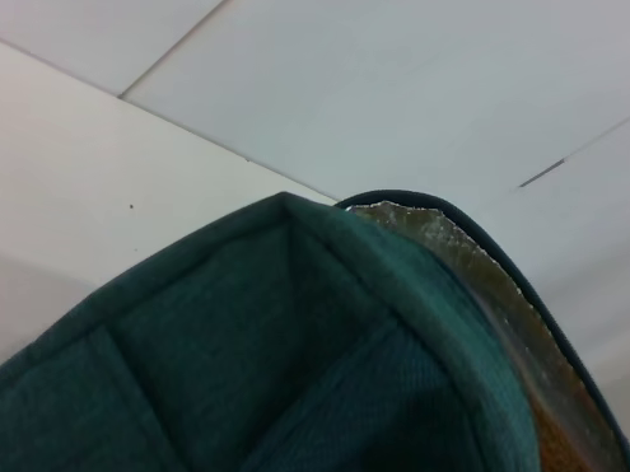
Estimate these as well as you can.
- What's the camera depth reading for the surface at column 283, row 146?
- 53.2 centimetres
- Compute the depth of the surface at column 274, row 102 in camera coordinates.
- 48.9 centimetres
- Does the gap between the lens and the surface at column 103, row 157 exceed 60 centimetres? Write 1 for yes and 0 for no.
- 0
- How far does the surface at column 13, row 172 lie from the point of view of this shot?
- 34.7 centimetres
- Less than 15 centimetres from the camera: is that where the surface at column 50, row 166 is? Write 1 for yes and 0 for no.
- 0
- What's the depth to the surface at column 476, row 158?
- 63.0 centimetres
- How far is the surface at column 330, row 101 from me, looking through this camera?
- 50.5 centimetres
